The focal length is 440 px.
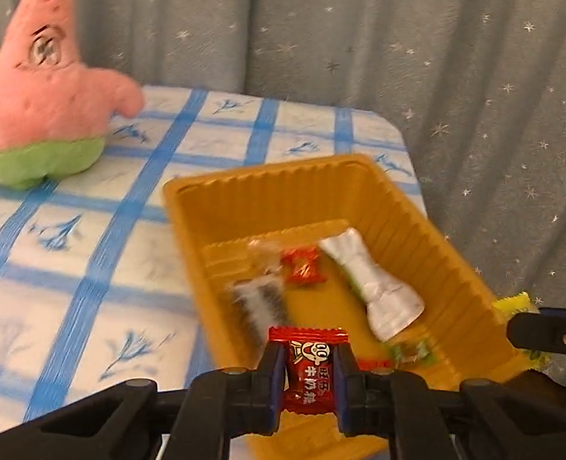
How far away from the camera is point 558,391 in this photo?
1.167 m

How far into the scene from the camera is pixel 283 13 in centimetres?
68.9

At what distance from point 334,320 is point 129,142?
36.9 cm

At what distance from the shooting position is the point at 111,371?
0.309 metres

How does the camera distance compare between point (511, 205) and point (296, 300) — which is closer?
point (296, 300)

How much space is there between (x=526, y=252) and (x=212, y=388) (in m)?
1.005

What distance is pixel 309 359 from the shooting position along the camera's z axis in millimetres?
142

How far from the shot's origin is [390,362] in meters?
0.329

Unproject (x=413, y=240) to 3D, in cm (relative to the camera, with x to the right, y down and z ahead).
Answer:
(11.7, 0.9, 38.4)

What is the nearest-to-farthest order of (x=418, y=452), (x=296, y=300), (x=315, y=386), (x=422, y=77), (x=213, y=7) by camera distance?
(x=418, y=452) < (x=315, y=386) < (x=296, y=300) < (x=213, y=7) < (x=422, y=77)

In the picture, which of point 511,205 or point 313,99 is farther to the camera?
point 511,205

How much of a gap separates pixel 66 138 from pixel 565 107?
2.759ft

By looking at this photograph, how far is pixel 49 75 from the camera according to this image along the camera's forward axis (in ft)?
1.285

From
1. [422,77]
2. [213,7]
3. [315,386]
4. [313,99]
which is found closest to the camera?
[315,386]

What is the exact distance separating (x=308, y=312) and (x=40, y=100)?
13.32 inches

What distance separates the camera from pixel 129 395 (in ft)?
0.290

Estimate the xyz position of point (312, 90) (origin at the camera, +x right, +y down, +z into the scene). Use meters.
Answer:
(0.051, -0.253, 0.769)

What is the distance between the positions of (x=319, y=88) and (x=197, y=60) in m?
0.225

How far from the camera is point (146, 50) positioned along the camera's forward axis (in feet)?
2.381

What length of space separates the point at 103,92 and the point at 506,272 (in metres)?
0.944

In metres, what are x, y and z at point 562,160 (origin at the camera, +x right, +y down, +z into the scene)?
(0.570, -0.148, 0.761)

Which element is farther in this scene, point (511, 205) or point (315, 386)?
point (511, 205)

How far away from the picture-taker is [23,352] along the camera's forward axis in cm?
30.5
